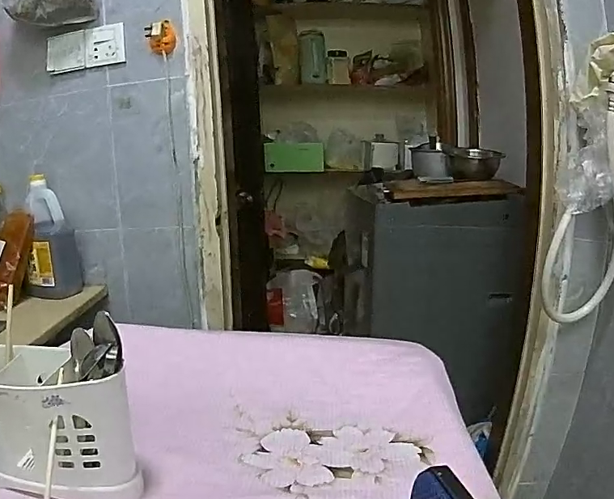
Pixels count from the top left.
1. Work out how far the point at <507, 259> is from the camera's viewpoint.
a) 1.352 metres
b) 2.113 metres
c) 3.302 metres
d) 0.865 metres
a)
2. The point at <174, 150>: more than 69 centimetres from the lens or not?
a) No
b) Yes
b)
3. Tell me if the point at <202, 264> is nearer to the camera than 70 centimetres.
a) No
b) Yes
a)
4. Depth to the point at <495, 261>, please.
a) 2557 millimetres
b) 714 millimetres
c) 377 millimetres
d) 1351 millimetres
d)
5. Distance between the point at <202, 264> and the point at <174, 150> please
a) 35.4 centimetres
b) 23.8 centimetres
b)
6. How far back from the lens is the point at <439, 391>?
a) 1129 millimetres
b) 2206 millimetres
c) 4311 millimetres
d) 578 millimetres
d)
